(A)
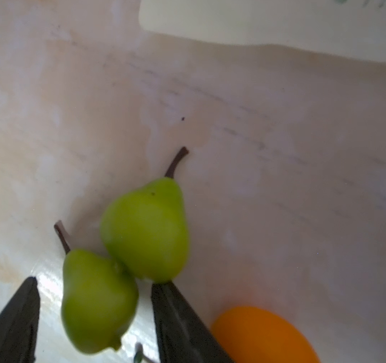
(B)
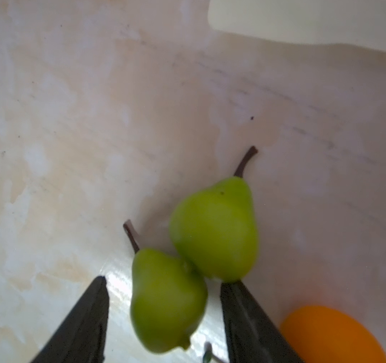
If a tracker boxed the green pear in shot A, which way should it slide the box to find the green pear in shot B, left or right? right
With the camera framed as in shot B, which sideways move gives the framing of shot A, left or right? right
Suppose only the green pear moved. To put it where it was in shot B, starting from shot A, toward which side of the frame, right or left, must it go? right
